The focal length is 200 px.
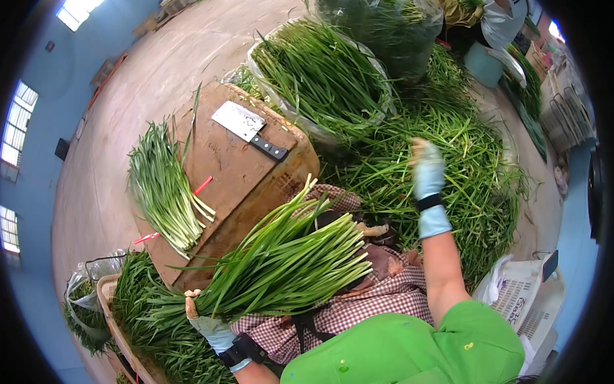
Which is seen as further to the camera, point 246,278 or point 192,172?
point 192,172

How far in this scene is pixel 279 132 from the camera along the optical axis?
442mm

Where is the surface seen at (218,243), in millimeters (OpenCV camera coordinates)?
(-218, 127, 441)

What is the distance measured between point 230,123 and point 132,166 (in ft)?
1.442

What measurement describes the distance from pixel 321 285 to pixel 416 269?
238 millimetres

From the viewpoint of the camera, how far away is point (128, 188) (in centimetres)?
49.6

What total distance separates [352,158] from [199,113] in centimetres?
52.0

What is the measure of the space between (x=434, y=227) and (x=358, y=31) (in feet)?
2.514

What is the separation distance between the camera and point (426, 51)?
1.988 feet

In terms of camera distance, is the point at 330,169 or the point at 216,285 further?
the point at 330,169

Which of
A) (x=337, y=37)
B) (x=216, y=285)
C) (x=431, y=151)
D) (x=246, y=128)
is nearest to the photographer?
(x=216, y=285)

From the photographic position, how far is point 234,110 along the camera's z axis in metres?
0.476

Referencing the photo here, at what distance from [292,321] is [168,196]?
1.444 ft

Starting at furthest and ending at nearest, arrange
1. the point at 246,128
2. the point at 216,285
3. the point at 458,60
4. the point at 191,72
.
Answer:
the point at 191,72, the point at 458,60, the point at 246,128, the point at 216,285

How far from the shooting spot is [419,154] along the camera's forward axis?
1.164 feet

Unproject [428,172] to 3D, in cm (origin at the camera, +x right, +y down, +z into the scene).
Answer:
(23.4, -3.8, 33.1)

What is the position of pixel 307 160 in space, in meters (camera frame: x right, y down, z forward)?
(0.001, -0.081, 0.508)

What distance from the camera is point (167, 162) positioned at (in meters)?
0.454

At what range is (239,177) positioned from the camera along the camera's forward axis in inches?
17.00

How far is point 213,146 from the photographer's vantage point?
46.6cm

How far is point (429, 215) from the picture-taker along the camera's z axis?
323 millimetres

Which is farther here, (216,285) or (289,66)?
(289,66)

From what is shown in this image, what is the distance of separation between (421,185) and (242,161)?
389mm
